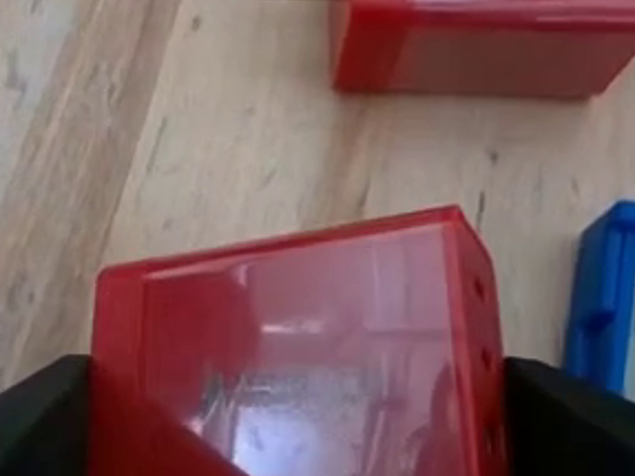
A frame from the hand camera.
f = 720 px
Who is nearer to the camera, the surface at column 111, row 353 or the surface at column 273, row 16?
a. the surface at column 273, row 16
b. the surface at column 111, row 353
b. the surface at column 111, row 353
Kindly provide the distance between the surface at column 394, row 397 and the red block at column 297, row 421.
0.012 m
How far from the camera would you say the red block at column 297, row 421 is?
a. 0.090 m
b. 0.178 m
a. 0.090 m
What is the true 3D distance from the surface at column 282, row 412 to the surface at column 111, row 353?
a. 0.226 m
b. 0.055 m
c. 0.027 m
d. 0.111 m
c. 0.027 m
